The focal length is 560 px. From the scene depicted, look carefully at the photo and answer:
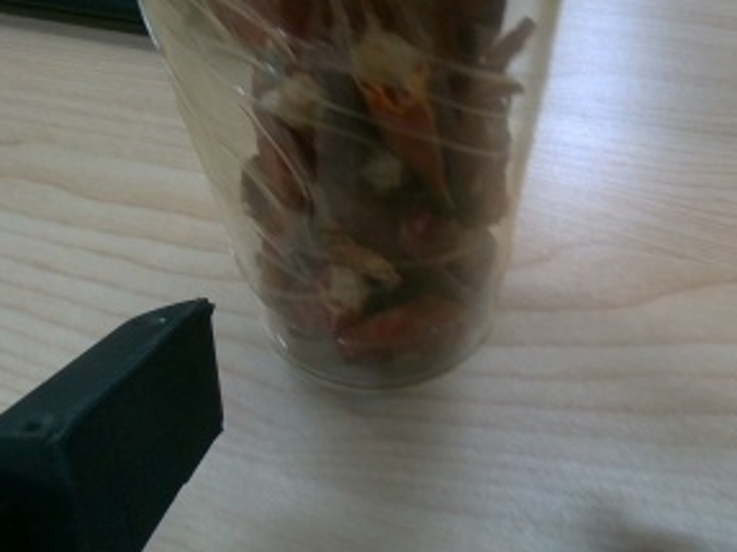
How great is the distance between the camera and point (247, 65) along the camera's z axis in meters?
0.085

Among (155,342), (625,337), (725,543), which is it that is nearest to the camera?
(155,342)

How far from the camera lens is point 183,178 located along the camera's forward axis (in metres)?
0.188

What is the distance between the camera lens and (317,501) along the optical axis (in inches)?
4.68

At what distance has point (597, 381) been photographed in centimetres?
13.1

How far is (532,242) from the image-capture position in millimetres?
161

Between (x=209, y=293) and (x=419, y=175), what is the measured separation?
84 millimetres

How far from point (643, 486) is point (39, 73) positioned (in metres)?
0.251

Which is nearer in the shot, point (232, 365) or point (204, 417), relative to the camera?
point (204, 417)

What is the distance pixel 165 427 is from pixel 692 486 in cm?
10.7

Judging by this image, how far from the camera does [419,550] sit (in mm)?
111

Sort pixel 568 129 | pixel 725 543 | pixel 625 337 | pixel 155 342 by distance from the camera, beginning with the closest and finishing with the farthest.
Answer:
1. pixel 155 342
2. pixel 725 543
3. pixel 625 337
4. pixel 568 129

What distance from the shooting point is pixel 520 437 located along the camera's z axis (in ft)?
0.407

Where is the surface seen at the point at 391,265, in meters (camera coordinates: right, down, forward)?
(0.005, -0.002, 0.108)

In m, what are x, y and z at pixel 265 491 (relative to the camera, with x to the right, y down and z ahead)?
(-0.021, 0.046, 0.121)

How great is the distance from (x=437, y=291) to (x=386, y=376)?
0.089ft

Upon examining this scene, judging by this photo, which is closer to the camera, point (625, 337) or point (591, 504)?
point (591, 504)

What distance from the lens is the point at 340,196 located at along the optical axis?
97 mm

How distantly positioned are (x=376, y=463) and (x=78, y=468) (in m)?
0.072

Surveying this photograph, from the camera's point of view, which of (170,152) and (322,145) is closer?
(322,145)

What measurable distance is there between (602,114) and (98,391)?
0.191 meters

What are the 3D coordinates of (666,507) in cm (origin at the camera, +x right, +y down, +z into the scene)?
(6.3, 4.9, 11.1)

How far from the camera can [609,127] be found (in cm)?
19.4
